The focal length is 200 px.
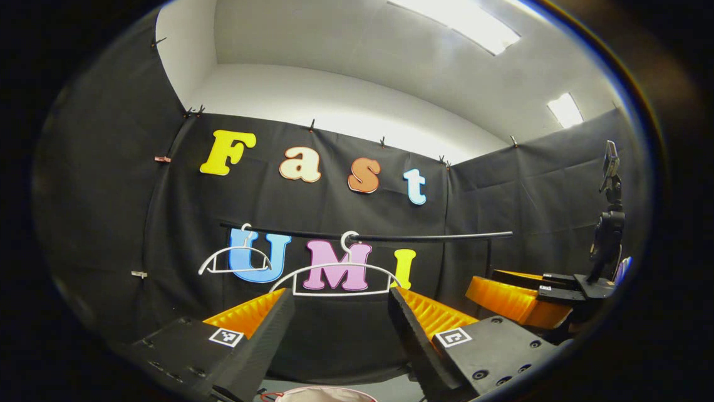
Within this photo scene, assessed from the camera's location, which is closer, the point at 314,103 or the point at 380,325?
the point at 380,325

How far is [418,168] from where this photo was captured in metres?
1.34

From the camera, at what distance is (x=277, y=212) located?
38.03 inches

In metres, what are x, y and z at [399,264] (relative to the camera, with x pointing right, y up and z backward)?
(0.242, -0.406, -1.058)

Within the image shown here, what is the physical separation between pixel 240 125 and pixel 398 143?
44.62 inches

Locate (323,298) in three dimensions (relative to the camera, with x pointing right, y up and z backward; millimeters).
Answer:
(-160, -557, -892)

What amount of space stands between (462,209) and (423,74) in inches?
81.63

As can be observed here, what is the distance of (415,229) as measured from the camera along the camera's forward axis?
1.17 meters

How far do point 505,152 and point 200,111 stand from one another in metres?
2.11

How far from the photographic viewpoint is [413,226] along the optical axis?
1.17 meters

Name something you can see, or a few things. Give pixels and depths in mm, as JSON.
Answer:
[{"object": "black rail", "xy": [379, 238], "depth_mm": 478}]

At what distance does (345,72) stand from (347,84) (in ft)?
1.12

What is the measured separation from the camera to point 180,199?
78.6cm

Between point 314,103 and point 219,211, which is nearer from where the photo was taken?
point 219,211

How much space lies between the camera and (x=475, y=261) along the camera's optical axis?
0.93m

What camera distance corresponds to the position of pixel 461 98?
214.6 cm

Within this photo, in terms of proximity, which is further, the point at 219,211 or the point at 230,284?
the point at 219,211

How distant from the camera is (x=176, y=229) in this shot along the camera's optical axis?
73.2cm
